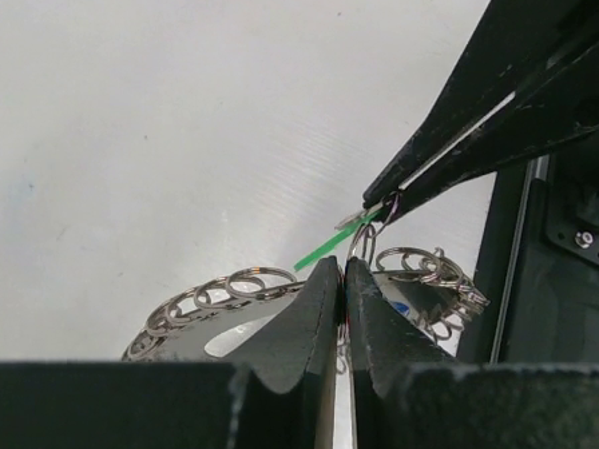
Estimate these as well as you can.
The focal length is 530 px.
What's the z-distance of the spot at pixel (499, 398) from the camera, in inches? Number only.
1.3
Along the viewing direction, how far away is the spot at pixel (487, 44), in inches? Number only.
5.0
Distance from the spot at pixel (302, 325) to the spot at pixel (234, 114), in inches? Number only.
12.7
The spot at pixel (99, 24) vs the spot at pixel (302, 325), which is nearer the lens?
spot at pixel (302, 325)
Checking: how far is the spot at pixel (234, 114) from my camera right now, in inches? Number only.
15.7
